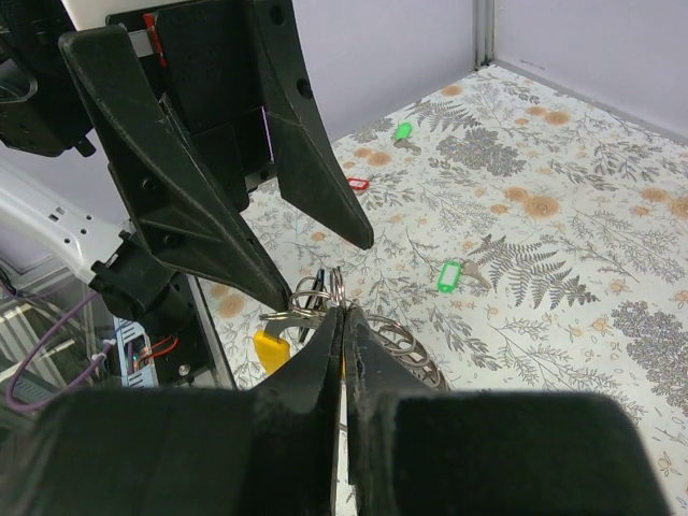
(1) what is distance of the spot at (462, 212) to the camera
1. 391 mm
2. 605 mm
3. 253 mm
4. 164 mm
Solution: 2. 605 mm
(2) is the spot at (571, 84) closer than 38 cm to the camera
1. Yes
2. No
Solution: 2. No
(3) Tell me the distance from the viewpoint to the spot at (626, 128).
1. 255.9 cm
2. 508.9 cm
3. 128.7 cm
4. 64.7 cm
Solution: 4. 64.7 cm
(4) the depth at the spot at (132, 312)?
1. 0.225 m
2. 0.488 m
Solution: 2. 0.488 m
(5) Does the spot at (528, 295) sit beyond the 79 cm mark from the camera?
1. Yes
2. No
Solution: 2. No
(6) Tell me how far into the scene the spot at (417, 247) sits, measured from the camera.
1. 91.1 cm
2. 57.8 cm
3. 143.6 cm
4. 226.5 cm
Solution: 2. 57.8 cm
